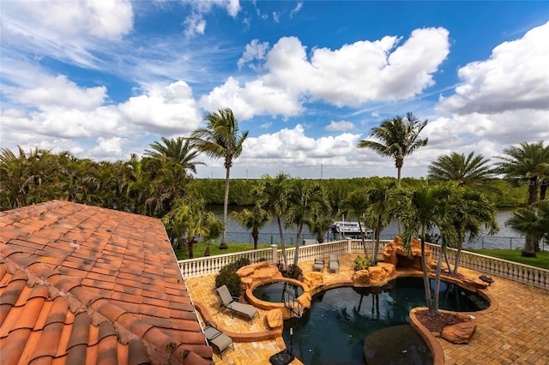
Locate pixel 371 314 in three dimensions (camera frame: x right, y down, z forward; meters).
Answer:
(4.31, 5.84, 12.19)

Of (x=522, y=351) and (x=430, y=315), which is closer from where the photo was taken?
(x=522, y=351)

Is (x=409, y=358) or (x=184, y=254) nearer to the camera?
(x=409, y=358)

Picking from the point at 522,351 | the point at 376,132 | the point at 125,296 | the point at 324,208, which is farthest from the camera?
the point at 376,132

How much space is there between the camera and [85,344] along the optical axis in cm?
248

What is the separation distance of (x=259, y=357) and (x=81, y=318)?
734 centimetres

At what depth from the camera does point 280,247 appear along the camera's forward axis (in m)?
22.7

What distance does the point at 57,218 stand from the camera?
6.91 metres

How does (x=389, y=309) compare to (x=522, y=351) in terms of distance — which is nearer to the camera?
(x=522, y=351)

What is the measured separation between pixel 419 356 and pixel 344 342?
94.3 inches

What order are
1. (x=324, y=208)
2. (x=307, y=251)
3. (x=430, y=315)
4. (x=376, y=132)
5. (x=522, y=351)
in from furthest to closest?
(x=376, y=132)
(x=307, y=251)
(x=324, y=208)
(x=430, y=315)
(x=522, y=351)

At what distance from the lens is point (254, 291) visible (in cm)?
1372

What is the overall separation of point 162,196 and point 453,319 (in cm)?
1724

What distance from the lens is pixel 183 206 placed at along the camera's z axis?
15367mm

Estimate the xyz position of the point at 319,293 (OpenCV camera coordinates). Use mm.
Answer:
(2304, 5684, 14070)

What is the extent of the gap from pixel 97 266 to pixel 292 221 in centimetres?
1145

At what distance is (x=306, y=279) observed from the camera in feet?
46.6

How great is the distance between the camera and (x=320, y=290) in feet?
46.7

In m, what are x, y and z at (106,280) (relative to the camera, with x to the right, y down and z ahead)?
(-2.48, 1.45, 4.07)

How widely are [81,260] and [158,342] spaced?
2909mm

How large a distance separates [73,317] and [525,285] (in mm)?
18681

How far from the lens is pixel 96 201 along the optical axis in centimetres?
1970

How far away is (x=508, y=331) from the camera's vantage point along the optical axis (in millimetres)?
9906
